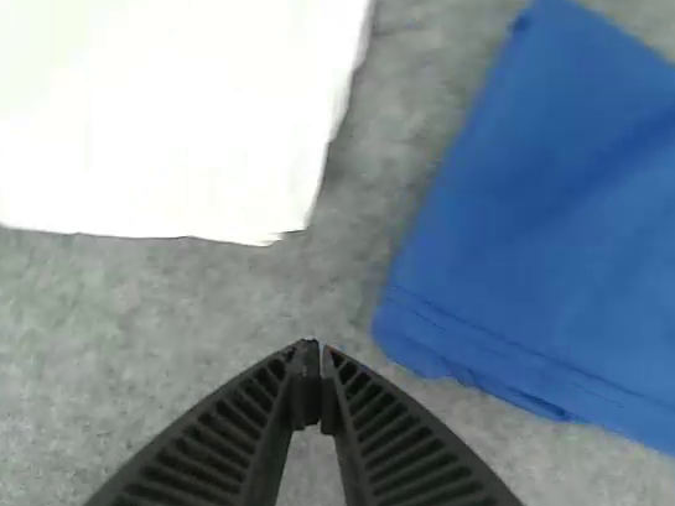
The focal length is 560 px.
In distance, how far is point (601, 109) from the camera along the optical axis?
240mm

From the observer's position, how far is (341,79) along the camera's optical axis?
23.9cm

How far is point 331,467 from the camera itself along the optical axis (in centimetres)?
27.2

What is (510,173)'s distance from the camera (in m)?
0.237

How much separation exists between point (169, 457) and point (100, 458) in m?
0.197

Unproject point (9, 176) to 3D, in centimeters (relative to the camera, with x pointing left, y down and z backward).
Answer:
(13.4, -3.1, -23.5)

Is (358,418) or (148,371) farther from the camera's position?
(148,371)

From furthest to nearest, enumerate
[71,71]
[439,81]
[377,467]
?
[439,81] > [71,71] > [377,467]

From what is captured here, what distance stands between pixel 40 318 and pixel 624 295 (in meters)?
0.254

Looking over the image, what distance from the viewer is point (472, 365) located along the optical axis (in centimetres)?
23.7

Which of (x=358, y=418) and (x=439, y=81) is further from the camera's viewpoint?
(x=439, y=81)

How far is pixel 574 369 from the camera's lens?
0.767 ft

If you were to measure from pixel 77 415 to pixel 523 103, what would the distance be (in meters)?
0.241

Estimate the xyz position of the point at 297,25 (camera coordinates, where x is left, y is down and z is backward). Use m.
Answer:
(0.016, -0.095, -0.237)

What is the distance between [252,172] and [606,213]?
0.151 m

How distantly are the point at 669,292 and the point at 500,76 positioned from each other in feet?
0.382

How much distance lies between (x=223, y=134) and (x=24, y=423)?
0.158 meters

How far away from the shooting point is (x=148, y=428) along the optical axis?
261 millimetres

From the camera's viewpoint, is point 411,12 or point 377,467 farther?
point 411,12

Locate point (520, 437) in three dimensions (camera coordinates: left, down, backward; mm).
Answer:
(-94, 95, -283)

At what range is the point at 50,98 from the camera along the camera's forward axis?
23.2 cm

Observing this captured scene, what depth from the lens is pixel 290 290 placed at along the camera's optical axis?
0.264 m

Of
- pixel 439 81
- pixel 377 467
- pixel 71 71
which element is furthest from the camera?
pixel 439 81
